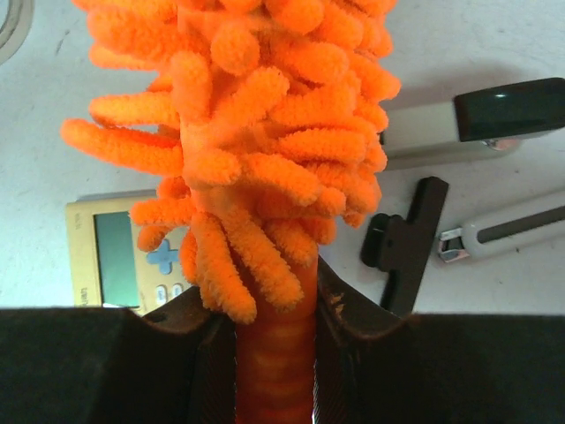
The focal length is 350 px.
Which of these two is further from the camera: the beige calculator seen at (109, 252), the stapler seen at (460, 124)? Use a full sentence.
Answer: As for the beige calculator seen at (109, 252) and the stapler seen at (460, 124), the farther away is the beige calculator.
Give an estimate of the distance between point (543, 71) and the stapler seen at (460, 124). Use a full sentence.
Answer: The direct distance between point (543, 71) and the stapler seen at (460, 124) works out to 11 cm.
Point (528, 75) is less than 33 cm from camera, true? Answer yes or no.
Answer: yes
